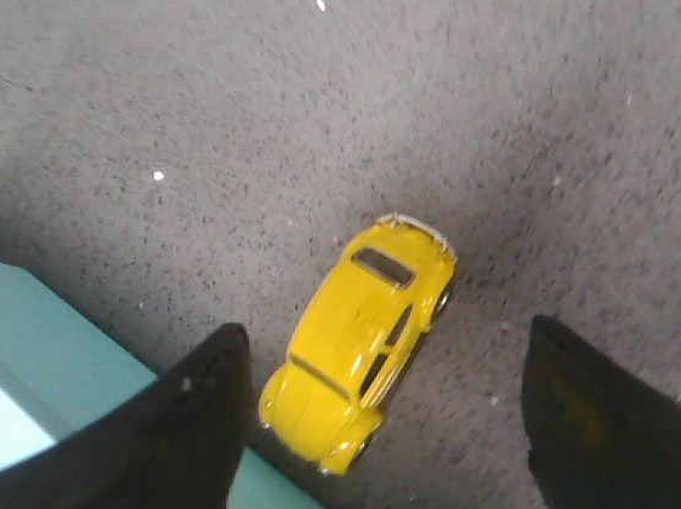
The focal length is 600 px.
How much lateral travel brings the tool tip in line with the yellow beetle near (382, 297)?
=> 0.2 cm right
Along the approach direction, how far must the gripper still advance to reach the yellow beetle?
=> 10.7 cm
